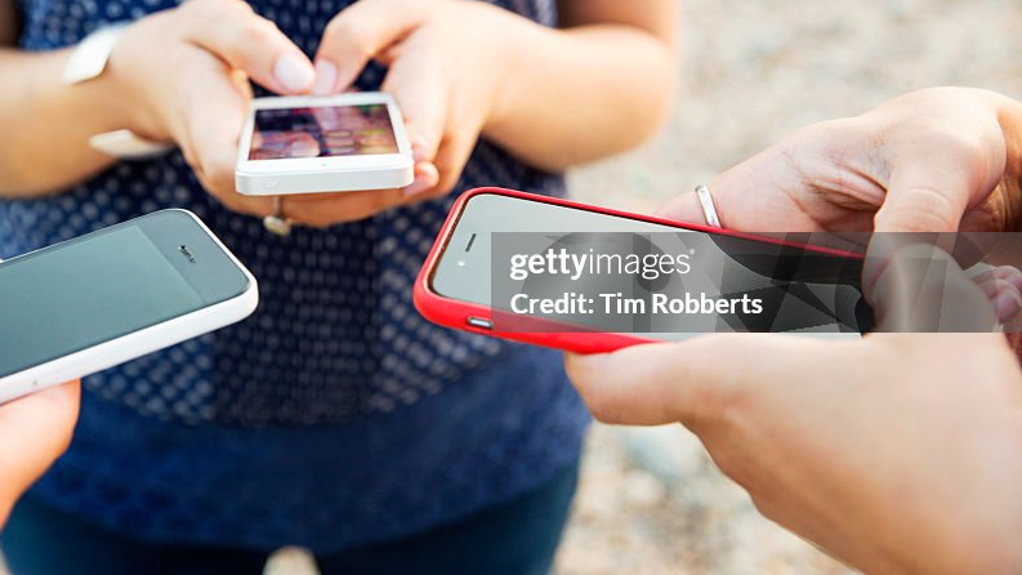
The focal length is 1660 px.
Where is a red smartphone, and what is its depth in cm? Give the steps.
Location: (706, 275)
Opposite edges: (425, 262), (861, 294)
Span in the image = sqrt((861 - 425)^2 + (294 - 262)^2) = 437 px
Actual span ≈ 11.1 cm
Distance = focal length * actual span / span in the image = 1660 * 11.1 / 437 = 42.2 cm
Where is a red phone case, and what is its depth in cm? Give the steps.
Location: (539, 338)
Opposite edges: (413, 294), (848, 254)
Span in the image = sqrt((848 - 413)^2 + (294 - 254)^2) = 437 px
Actual span ≈ 11.0 cm
Distance = focal length * actual span / span in the image = 1660 * 11.0 / 437 = 41.8 cm
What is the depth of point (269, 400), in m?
0.506
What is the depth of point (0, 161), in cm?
49.9
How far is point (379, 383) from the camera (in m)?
0.503
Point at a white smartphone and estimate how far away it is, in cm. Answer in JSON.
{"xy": [75, 304], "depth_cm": 42.7}
